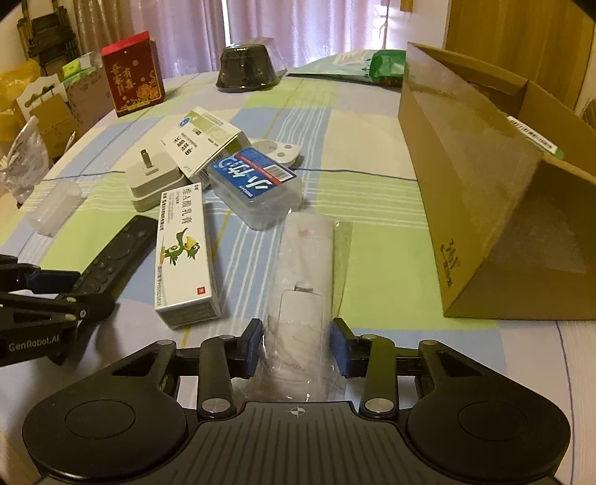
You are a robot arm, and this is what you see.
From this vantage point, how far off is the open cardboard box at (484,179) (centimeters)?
It's 12.3 centimeters away.
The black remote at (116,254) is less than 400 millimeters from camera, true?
yes
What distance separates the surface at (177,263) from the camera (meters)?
Approximately 0.173 meters.
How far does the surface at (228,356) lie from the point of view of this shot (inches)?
Depth: 3.7 inches.
